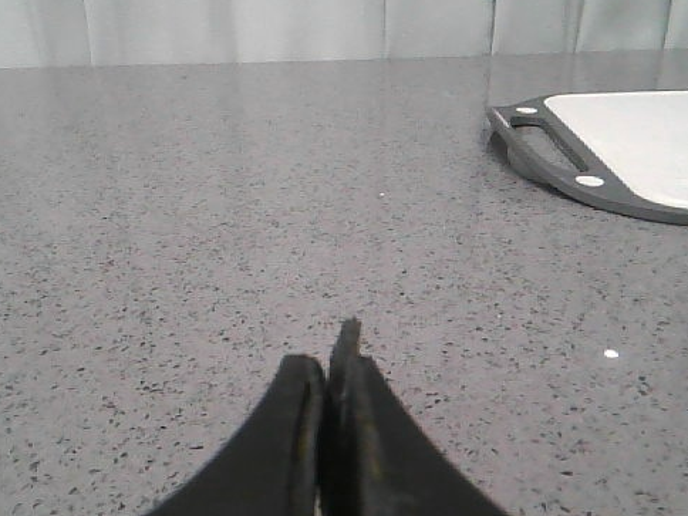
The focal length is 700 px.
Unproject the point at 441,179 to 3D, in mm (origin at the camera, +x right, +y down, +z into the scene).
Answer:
(59, -47, 422)

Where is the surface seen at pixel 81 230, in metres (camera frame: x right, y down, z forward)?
(-0.138, -0.014, 0.365)

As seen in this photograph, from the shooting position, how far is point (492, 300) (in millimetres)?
295

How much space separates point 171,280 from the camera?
31.6 cm

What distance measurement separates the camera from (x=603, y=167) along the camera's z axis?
0.418 m

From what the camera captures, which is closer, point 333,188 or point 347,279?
point 347,279

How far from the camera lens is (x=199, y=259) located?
335mm

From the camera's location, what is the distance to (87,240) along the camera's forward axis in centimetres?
35.5

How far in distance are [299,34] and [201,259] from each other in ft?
1.544

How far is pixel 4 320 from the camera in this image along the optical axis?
0.945 feet

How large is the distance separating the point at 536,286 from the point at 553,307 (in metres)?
0.018

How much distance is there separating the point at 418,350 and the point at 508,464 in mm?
62

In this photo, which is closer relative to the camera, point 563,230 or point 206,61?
point 563,230

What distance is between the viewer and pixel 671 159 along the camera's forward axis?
0.428m

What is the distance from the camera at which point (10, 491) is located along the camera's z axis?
0.205m

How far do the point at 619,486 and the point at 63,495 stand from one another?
0.160m

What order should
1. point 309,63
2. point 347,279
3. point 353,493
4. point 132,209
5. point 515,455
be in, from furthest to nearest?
1. point 309,63
2. point 132,209
3. point 347,279
4. point 515,455
5. point 353,493

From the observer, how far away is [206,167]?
0.452 metres

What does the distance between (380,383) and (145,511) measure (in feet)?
0.388

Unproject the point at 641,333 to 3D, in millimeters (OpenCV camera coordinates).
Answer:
(114, 29, 272)

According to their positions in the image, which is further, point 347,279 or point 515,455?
point 347,279

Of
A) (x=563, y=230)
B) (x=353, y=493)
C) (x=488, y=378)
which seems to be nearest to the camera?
(x=353, y=493)

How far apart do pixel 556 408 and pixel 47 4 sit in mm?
680
